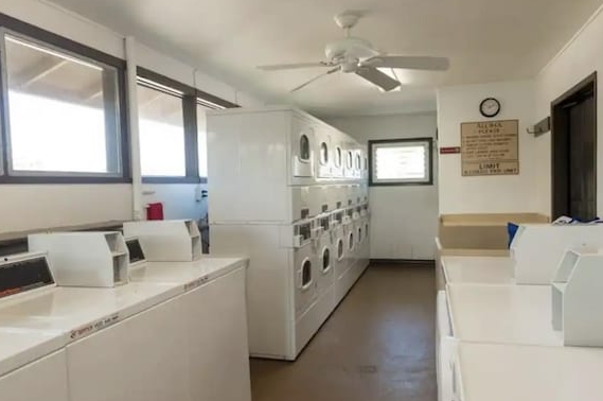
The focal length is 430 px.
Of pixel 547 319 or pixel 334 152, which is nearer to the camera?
pixel 547 319

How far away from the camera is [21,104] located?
8.13ft

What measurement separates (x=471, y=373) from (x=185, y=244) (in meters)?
1.87

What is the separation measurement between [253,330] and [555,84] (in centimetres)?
315

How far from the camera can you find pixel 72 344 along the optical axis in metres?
1.38

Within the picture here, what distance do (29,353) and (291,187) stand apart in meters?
2.28

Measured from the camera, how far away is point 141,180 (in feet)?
10.8

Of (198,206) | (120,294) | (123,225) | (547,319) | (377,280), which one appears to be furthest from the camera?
(377,280)

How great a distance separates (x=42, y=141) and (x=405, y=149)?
535 centimetres

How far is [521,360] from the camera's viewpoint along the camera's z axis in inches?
43.0

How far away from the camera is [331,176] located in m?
4.57

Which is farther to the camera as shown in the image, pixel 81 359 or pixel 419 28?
pixel 419 28

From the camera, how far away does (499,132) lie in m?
4.54

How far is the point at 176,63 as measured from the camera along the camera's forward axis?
3688 millimetres

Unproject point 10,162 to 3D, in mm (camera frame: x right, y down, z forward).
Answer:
(-1585, -205, 2344)

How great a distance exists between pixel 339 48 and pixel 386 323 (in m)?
3.03

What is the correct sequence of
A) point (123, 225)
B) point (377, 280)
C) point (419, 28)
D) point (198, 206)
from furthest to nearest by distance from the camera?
point (377, 280) → point (198, 206) → point (123, 225) → point (419, 28)

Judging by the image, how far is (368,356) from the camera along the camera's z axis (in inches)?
136

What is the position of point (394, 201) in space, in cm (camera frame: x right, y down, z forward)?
(152, 1, 688)

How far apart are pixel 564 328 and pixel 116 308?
1.48 meters

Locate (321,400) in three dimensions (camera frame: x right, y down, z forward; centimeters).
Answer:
(13, 132, 281)

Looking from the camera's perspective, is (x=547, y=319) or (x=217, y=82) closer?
(x=547, y=319)

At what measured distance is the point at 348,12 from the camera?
1.01 meters
